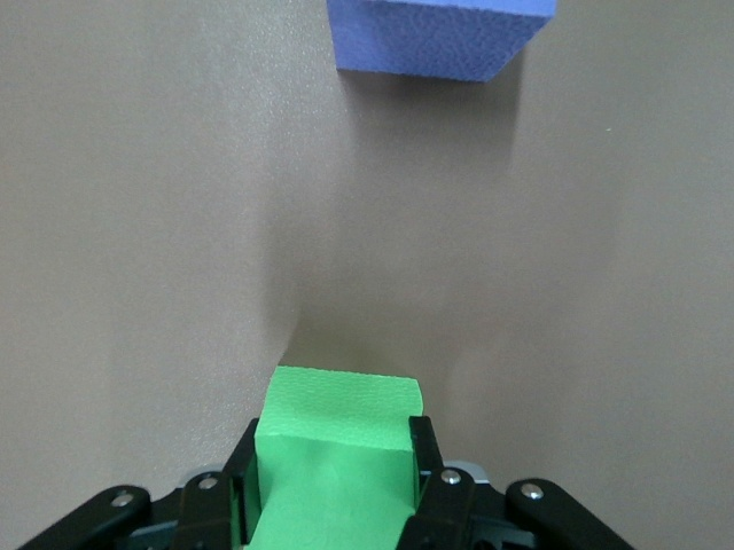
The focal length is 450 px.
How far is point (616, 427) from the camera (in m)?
0.197
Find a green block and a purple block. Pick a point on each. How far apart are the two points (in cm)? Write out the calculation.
Green block: pixel (333, 435), depth ~ 12.9 cm
Purple block: pixel (444, 39), depth ~ 13.4 cm
Gap in the image plane ~ 12.3 cm
Depth gap = 13.4 - 12.9 = 0.5 cm
Distance = sqrt(gap in the image plane**2 + depth gap**2) = sqrt(12.3**2 + 0.5**2) = 12.3 cm
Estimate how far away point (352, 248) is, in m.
0.181
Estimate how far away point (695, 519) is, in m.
0.205
